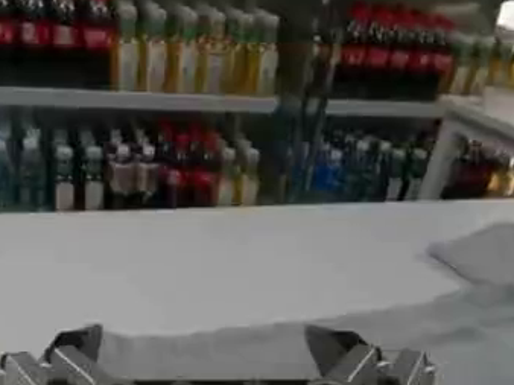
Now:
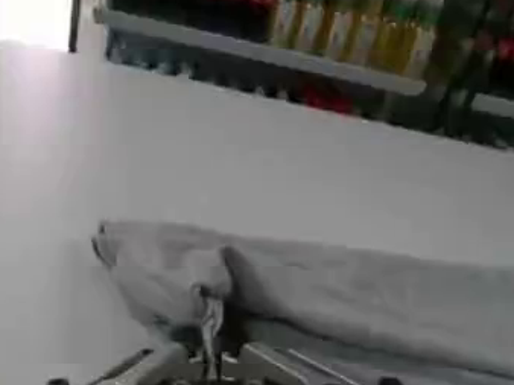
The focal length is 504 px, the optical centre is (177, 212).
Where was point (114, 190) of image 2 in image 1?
out of view
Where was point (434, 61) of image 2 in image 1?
[280, 76]
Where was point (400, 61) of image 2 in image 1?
[250, 82]
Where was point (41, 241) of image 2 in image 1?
out of view
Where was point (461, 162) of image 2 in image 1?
[412, 241]
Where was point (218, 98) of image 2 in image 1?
[137, 234]
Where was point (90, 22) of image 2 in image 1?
out of view
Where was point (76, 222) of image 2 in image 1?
out of view
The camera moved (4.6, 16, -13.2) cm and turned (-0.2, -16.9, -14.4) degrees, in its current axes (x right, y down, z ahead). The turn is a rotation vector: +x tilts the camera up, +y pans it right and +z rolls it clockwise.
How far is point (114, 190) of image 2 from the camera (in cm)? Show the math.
Same point in image 1: out of view, so can't triangulate
Depth ≈ 34.9 cm
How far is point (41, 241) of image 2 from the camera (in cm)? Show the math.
Same point in image 1: out of view, so can't triangulate
Depth ≈ 28.2 cm
